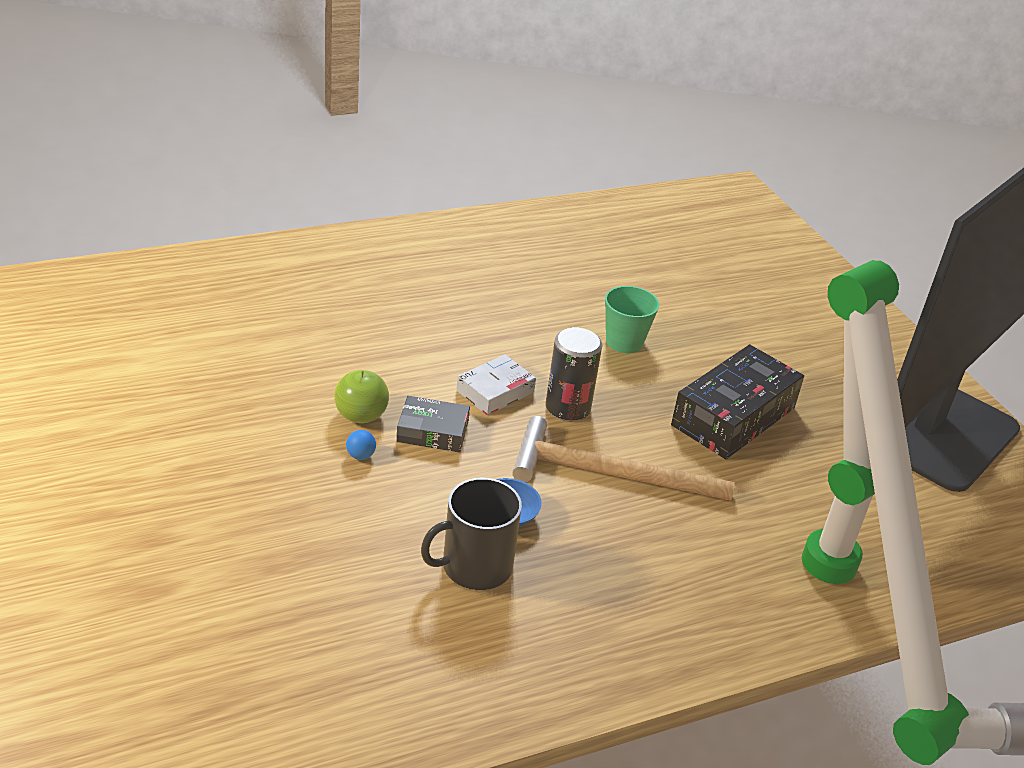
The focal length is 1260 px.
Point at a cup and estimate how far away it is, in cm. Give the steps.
Location: (629, 317)
Endpoints: (632, 286), (632, 352)
Apparent size = 352 − 286 = 66 px
True size ≈ 10.4 cm
Depth = focal length × true size ÷ apparent size = 1260 × 10.4 ÷ 66 = 198.5 cm
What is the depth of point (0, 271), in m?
1.932
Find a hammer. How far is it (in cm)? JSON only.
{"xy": [609, 465], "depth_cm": 168.4}
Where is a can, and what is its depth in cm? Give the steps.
Location: (573, 374)
Endpoints: (566, 420), (580, 328)
Apparent size = √((580 − 566)² + (420 − 328)²) = 93 px
True size ≈ 13.3 cm
Depth = focal length × true size ÷ apparent size = 1260 × 13.3 ÷ 93 = 180.2 cm
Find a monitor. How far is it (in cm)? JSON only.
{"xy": [959, 336], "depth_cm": 162.6}
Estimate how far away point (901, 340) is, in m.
2.022
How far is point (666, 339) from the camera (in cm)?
196.1
